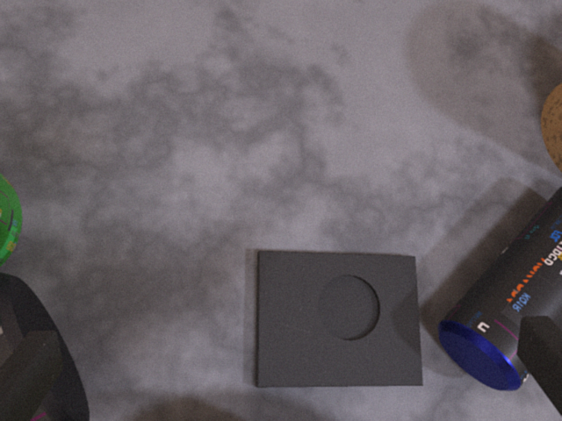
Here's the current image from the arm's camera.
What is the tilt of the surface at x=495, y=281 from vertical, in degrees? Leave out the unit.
27
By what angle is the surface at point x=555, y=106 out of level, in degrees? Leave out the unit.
89
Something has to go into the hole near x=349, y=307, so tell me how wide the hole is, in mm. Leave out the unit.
38
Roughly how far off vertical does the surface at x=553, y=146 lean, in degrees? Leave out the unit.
1
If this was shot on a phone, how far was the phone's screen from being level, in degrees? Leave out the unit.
18
